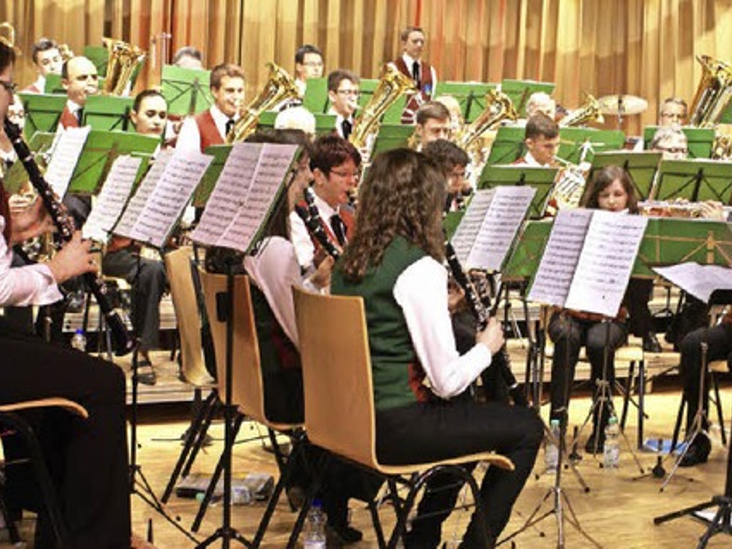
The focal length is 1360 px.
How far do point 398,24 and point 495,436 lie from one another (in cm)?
837

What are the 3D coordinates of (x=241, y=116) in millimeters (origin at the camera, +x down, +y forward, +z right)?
(-934, 8055, -731)

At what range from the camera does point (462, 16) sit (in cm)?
1207

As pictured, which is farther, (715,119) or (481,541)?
(715,119)

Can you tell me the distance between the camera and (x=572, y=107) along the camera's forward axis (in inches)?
504

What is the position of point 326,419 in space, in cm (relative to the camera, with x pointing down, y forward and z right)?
(40, 374, -11)

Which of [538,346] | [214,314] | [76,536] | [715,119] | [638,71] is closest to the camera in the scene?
[76,536]

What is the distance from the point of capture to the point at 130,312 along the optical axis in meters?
6.96

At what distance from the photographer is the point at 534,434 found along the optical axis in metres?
3.89

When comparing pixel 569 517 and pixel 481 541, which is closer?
pixel 481 541

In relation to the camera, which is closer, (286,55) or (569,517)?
(569,517)

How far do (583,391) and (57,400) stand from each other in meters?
4.54

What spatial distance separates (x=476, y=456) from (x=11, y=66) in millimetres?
1645

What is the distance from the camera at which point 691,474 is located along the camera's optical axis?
19.3 feet

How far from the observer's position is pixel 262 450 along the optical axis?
20.0ft

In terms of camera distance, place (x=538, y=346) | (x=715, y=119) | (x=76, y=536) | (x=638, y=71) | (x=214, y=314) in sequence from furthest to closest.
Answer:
(x=638, y=71)
(x=715, y=119)
(x=538, y=346)
(x=214, y=314)
(x=76, y=536)

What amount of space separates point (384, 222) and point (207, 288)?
3.10 ft

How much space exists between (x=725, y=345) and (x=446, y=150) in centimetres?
153

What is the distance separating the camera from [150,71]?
34.3 ft

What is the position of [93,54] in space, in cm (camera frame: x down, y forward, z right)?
(-146, 905, -180)

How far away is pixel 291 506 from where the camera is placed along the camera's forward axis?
196 inches

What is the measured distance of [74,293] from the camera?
668 centimetres

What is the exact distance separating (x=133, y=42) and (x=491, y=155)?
380 cm
